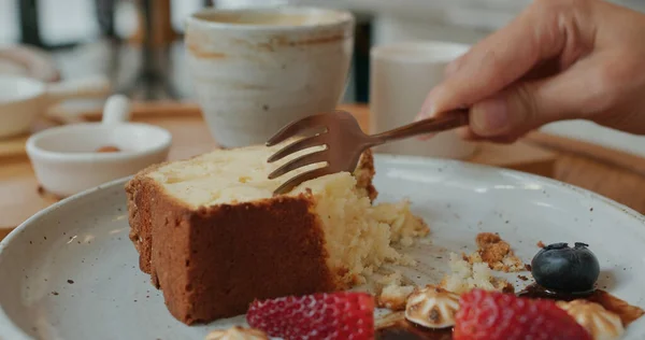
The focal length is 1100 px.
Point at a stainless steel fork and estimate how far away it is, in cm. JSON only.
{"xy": [342, 143], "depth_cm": 35.6}
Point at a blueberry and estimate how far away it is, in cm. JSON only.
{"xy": [565, 268], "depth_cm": 32.1}
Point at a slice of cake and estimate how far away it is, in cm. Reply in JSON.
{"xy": [257, 230], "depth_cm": 32.2}
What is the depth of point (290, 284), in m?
0.333
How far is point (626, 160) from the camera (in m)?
0.444
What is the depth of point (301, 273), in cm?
33.4
